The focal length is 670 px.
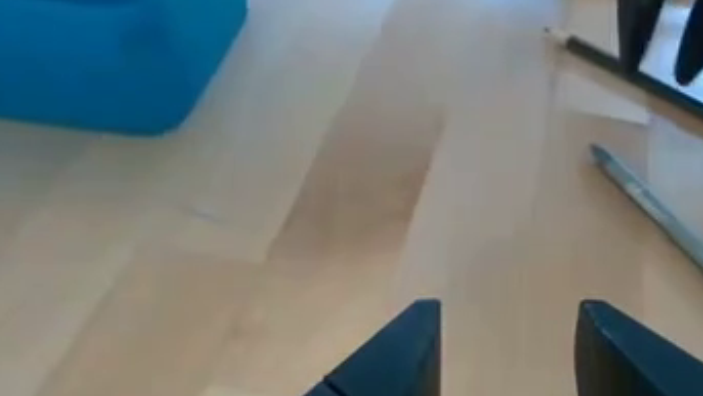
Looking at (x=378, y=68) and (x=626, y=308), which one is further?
(x=378, y=68)

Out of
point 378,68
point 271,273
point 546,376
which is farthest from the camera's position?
point 378,68

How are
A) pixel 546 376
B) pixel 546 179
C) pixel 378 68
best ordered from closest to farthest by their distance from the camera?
pixel 546 376, pixel 546 179, pixel 378 68

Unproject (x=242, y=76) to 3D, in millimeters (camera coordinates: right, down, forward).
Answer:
(-50, -58, 333)

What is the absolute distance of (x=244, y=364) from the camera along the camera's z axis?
22.4cm

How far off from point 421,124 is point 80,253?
14.8 centimetres

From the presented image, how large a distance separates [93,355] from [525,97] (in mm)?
214

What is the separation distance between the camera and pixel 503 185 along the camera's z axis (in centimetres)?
27.6

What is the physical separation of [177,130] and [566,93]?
183 millimetres

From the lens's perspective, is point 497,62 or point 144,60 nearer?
point 144,60

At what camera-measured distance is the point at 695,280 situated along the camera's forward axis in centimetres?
23.8

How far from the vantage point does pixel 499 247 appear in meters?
0.253

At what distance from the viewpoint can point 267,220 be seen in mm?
269

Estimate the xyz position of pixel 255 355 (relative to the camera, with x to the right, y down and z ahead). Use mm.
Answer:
(-31, 53, 227)

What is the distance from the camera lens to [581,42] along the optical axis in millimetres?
341

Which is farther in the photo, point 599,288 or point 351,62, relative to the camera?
point 351,62

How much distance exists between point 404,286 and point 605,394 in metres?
0.159

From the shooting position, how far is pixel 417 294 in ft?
0.788

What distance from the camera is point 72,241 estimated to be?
0.870 ft

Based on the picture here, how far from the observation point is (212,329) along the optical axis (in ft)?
0.770

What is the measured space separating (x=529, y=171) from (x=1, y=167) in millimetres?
219

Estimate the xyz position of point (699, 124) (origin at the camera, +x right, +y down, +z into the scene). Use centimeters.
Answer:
(16.7, -3.6, 29.9)

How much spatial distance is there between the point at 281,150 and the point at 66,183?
0.281ft
